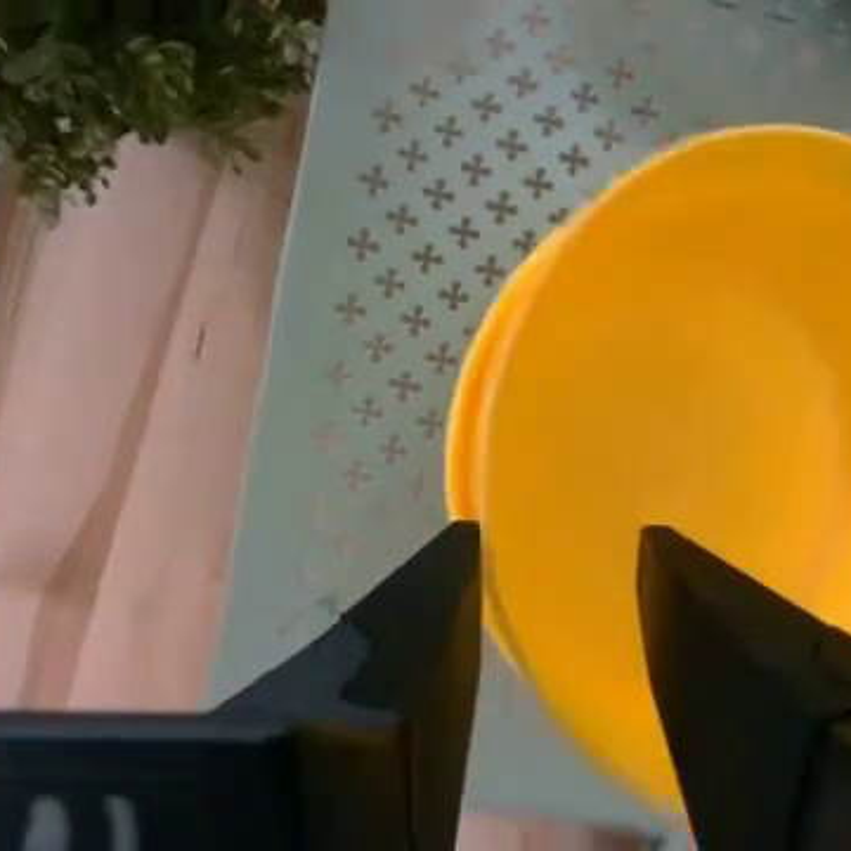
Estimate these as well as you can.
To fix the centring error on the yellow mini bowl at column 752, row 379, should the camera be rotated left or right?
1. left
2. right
2
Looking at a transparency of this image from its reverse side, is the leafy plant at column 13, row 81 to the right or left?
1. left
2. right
2
